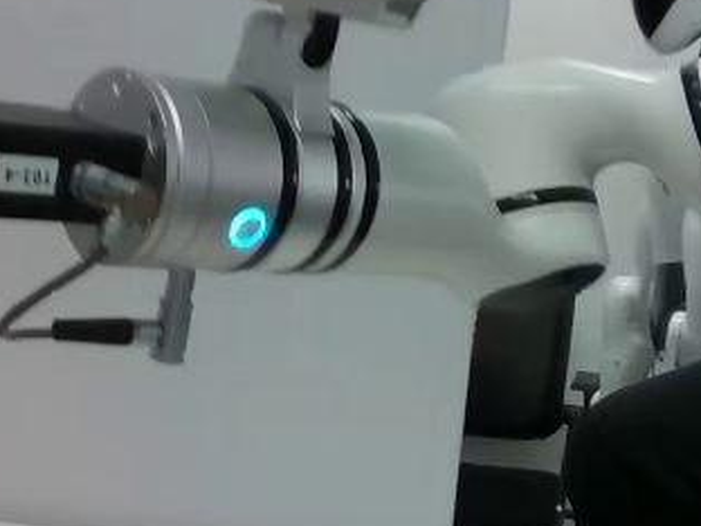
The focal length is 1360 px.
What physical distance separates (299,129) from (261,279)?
1.186ft

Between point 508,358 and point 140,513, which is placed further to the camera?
point 508,358

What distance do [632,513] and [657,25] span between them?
3.520ft

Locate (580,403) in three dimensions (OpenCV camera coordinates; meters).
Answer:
(0.461, 0.282, 2.752)

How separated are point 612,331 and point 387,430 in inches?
63.06

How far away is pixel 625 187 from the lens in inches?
108.34

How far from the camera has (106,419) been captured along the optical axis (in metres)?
0.84

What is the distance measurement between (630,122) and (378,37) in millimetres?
256

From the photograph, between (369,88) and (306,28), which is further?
(369,88)

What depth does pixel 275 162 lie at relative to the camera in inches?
18.09

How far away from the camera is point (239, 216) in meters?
0.45

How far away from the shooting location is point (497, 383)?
274.7 centimetres

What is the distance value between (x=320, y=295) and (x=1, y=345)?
0.665 feet

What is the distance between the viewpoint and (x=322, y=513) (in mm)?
829

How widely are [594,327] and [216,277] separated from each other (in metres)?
2.05

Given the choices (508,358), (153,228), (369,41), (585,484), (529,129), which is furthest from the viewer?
(508,358)

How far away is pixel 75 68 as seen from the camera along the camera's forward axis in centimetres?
83.6

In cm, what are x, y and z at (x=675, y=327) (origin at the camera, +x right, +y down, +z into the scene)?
(45.0, 8.9, 191.2)

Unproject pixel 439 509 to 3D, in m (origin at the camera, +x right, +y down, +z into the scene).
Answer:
(0.053, 0.148, 0.822)

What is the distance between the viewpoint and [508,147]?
57.8 cm

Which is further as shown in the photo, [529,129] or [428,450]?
[428,450]

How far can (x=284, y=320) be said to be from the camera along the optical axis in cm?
82.6

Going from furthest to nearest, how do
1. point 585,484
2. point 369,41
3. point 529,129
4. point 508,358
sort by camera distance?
point 508,358, point 585,484, point 369,41, point 529,129
